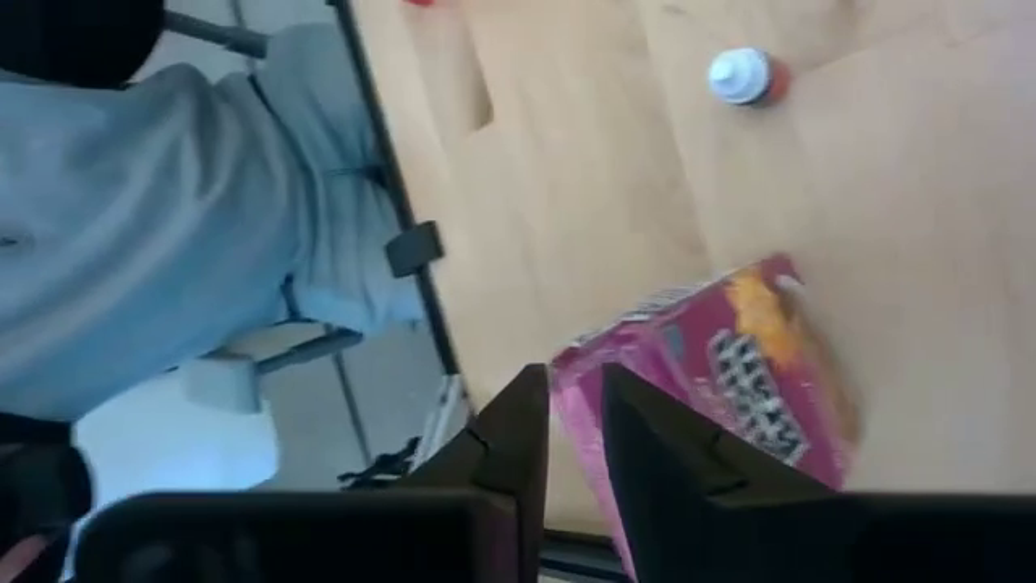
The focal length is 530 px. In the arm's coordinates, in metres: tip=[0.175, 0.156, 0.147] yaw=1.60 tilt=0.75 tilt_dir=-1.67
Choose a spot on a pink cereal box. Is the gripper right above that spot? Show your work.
Pink cereal box: at (745, 389)
Where the gripper would land: (673, 330)
Offset right in the picture ≈ 0.014 m
Offset up in the picture ≈ -0.019 m
Picture right, in the arm's axes = (cos(yaw), sin(yaw)) = (cos(1.60), sin(1.60)) = (-0.029, 1.000)
Picture up, in the arm's axes = (-sin(yaw), cos(yaw)) = (-1.000, -0.029)
Move = offset right × picture right + offset up × picture up = 0.014 × (-0.029, 1.000) + (-0.019) × (-1.000, -0.029) = (0.019, 0.015) m
New position = tip + move = (0.175, 0.156) + (0.019, 0.015) = (0.194, 0.171) m
Distance to move = √(0.019² + 0.015²) = 0.024 m
Lined up (within 0.02 m)? 0.024 ≥ 0.02, so no
